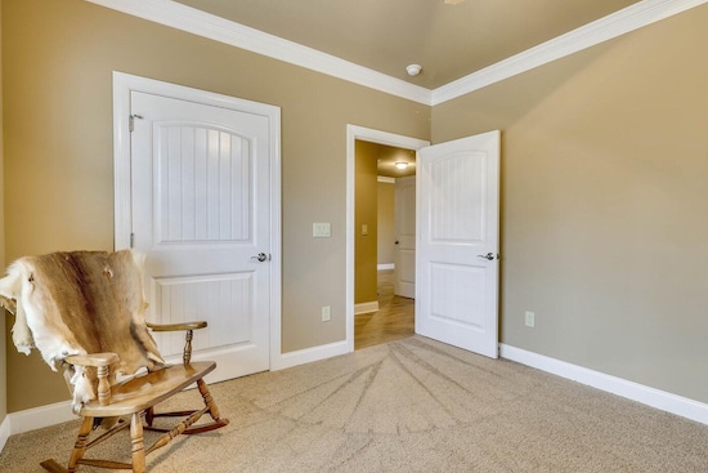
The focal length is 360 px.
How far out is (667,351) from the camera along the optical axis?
7.17 feet

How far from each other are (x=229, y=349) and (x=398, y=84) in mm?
2815

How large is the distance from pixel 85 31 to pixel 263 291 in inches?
77.2

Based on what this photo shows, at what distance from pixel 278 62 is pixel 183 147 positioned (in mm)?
1039

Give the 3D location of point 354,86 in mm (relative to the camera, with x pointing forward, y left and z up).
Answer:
(3319, -14, 1363)

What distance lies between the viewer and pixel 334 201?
3.21 m

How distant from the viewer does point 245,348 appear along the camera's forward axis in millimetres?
2786

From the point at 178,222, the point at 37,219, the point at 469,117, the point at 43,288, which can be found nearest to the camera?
the point at 43,288

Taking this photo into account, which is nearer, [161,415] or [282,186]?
[161,415]

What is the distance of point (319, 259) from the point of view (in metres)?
3.15

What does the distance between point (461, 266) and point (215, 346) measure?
219 cm

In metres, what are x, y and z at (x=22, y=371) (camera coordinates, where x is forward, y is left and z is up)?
(2.11, 1.83, -0.75)

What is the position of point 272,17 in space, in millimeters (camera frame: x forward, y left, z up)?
(2562, 561, 1520)

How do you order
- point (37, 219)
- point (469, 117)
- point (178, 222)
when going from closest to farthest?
1. point (37, 219)
2. point (178, 222)
3. point (469, 117)

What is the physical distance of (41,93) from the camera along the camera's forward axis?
2134 mm

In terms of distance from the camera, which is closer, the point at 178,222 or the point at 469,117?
the point at 178,222

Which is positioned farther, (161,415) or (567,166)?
(567,166)

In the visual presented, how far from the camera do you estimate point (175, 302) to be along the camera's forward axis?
2.52 metres

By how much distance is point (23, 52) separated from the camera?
2092 millimetres

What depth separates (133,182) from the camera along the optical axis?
235cm

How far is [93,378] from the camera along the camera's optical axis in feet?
5.43

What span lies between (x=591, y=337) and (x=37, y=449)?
3427 millimetres

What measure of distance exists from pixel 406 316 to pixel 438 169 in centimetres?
207
